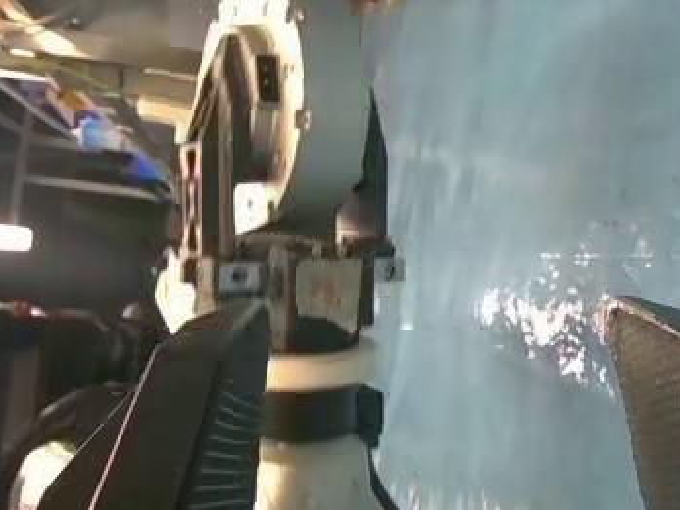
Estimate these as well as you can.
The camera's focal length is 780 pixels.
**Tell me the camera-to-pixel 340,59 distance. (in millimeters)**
216 millimeters.

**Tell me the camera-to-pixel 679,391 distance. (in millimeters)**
84 millimeters.

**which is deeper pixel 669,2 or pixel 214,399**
Pixel 669,2.

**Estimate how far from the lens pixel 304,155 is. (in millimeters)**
217 millimeters.

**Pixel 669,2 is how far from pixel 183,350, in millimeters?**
252 millimeters.

